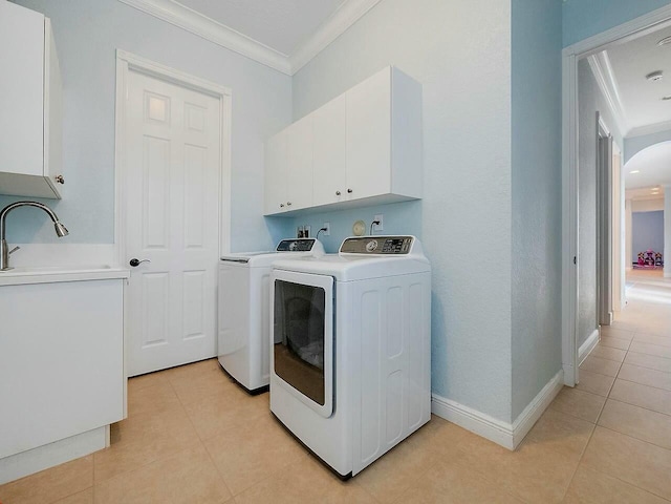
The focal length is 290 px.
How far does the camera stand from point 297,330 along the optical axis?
151cm

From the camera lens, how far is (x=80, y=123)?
6.50 feet

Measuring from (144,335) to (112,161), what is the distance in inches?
52.4

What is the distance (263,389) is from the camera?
200cm

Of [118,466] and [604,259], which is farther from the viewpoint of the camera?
[604,259]

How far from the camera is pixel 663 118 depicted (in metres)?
3.96

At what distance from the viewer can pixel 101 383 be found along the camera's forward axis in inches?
55.1

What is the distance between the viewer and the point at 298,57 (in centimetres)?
288

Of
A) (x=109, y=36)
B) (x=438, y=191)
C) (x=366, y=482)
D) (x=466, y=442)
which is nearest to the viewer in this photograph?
(x=366, y=482)

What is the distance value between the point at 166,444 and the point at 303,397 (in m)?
0.76

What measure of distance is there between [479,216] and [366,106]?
96 centimetres

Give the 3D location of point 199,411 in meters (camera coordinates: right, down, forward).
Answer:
(-0.83, 0.97, 1.77)

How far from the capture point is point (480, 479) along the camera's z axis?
1230mm

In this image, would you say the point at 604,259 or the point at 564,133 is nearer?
the point at 564,133

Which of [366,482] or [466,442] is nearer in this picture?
[366,482]

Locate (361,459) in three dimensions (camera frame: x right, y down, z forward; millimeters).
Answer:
(111, 899, 1256)

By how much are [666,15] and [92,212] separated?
368 centimetres

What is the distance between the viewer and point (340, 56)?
247cm

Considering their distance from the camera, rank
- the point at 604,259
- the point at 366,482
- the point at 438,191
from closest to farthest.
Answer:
the point at 366,482 < the point at 438,191 < the point at 604,259

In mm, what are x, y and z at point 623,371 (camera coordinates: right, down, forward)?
(2273, 940, 2285)

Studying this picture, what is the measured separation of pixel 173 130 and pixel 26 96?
1089 mm

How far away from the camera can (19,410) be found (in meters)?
1.23

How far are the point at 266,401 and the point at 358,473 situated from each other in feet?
2.70
